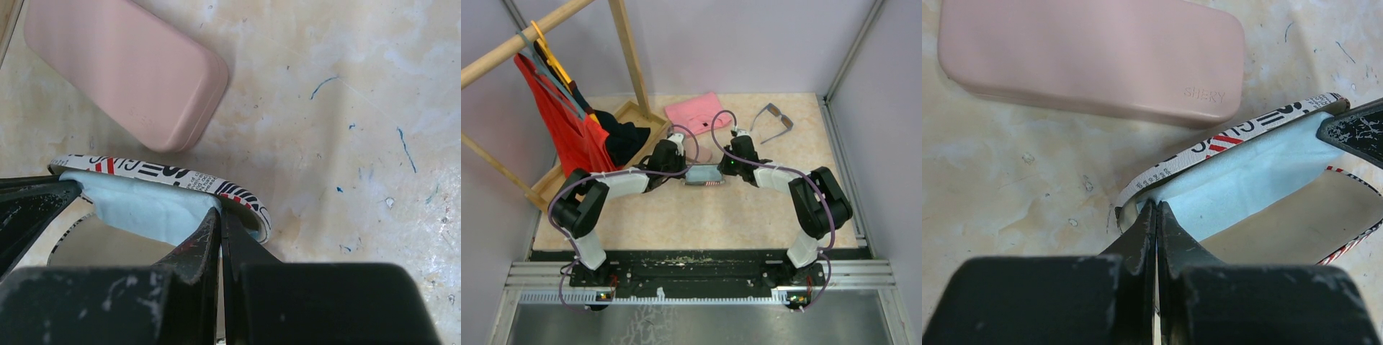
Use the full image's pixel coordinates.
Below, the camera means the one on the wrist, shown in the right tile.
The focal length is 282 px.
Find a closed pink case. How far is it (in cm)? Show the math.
Position in the image: (1088, 58)
Opposite edges: (939, 33), (1242, 70)
Apparent size = sqrt((1242 - 939)^2 + (70 - 33)^2) = 305 px
Real size: about 16.0 cm
Depth = focal length * real size / apparent size = 282 * 16.0 / 305 = 14.8 cm
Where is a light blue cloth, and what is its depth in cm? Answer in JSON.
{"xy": [1246, 181], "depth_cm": 17.8}
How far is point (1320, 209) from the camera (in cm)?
18.4
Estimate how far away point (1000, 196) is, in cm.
16.4
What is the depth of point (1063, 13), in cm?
14.5
